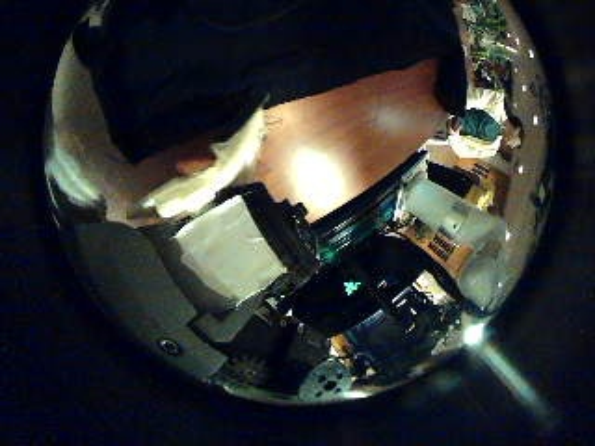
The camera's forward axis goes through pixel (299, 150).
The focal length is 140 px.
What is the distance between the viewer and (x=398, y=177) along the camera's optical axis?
0.826 ft

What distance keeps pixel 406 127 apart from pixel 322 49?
110 mm

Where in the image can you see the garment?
(242, 56)

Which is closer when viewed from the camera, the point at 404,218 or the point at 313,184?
the point at 313,184

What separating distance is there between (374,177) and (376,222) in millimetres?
242

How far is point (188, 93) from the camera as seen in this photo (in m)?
0.048

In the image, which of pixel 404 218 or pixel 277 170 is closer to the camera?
pixel 277 170

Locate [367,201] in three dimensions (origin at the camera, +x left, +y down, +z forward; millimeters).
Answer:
(-126, 96, 238)

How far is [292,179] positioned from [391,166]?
0.342 ft

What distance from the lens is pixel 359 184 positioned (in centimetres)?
11.5

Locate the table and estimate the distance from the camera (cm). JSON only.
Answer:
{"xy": [354, 158], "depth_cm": 9.9}

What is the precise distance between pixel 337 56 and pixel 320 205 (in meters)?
0.102

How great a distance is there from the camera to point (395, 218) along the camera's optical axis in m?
0.305

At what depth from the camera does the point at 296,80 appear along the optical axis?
6.4 centimetres

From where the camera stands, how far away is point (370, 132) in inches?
3.83

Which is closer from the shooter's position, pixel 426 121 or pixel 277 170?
pixel 277 170

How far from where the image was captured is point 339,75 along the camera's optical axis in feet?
0.236

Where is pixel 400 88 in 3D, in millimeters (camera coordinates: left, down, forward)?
(-85, -52, 96)

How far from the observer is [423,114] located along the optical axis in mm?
123
